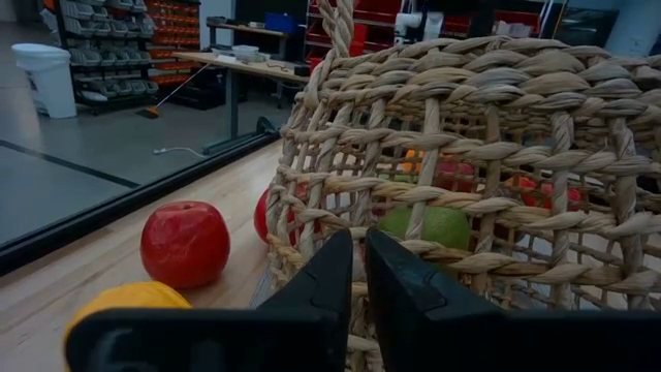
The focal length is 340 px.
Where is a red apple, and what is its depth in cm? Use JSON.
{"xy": [184, 241], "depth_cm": 28.3}
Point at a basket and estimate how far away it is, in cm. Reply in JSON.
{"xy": [533, 109], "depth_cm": 12.4}
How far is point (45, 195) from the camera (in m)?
1.792
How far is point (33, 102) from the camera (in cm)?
293.9
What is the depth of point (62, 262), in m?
0.310
